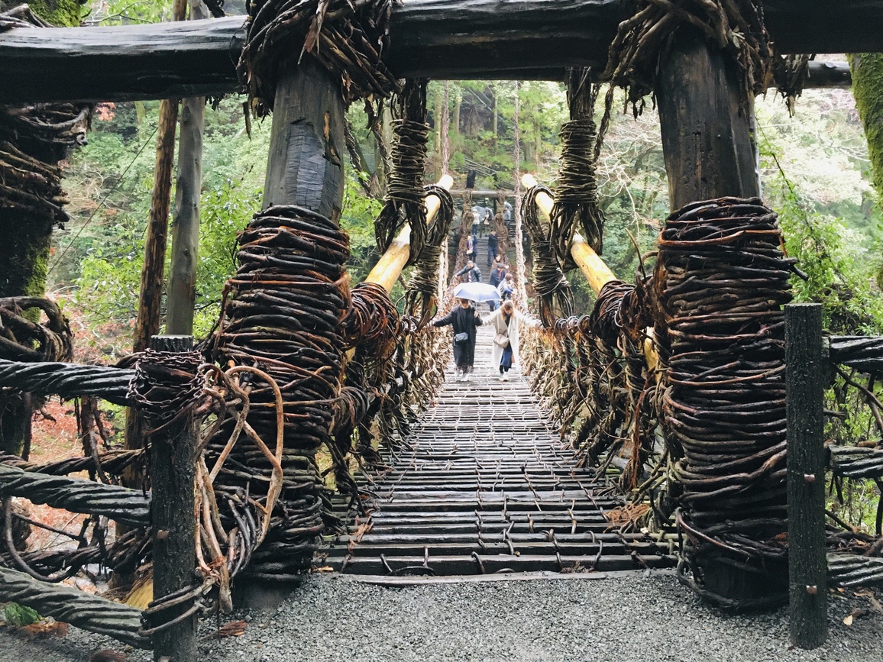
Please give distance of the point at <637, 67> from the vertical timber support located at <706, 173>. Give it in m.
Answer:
0.7 meters
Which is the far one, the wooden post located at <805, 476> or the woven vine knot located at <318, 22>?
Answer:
the woven vine knot
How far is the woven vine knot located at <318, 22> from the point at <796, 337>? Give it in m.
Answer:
2.5 meters
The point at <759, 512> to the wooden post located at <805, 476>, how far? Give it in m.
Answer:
0.4 meters
